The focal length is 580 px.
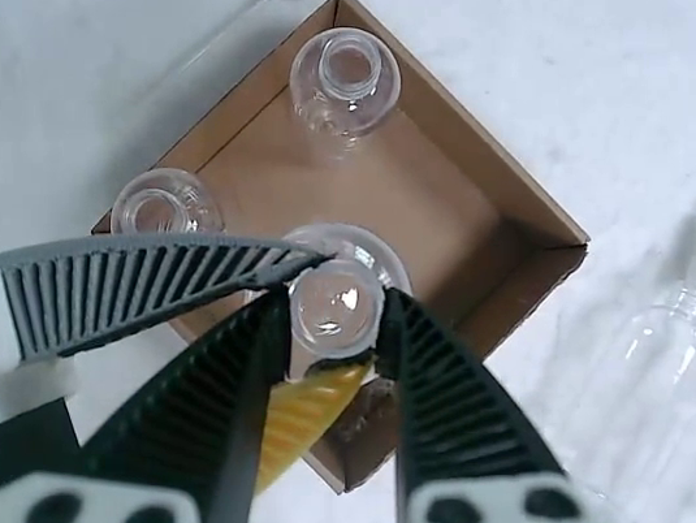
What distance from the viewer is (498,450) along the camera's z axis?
0.285 ft

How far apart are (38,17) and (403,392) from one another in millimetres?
293

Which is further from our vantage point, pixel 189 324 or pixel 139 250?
pixel 189 324

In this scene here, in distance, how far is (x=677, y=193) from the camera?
12.21 inches

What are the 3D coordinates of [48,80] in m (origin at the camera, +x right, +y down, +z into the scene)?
(-0.151, -0.092, 0.294)

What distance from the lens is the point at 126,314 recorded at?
11.8 centimetres

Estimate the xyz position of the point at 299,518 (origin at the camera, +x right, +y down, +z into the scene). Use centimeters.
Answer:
(-2.4, 12.9, 30.0)

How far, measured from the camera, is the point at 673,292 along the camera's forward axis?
30.9 cm

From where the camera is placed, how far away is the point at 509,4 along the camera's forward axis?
306mm

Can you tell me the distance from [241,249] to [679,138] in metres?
0.28

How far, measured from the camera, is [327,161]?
30.3cm

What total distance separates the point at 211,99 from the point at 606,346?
24.1 cm

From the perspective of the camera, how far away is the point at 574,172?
30.7 centimetres

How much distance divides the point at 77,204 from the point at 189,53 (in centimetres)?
9.5

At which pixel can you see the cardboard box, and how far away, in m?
(491, 168), 0.286 m

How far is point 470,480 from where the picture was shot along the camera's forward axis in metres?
0.08

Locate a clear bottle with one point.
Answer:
[336, 298]

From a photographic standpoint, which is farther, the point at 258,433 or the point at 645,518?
the point at 645,518
